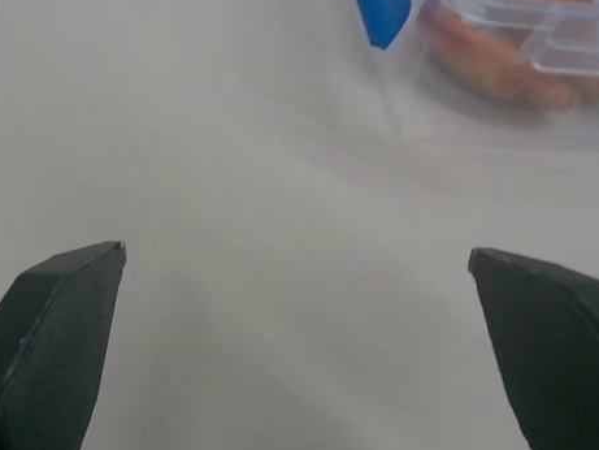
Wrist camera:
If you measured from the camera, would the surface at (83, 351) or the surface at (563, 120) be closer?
surface at (83, 351)
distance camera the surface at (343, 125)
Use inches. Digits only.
7.4
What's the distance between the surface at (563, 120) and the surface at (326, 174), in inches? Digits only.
4.1
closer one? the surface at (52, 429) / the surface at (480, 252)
surface at (52, 429)
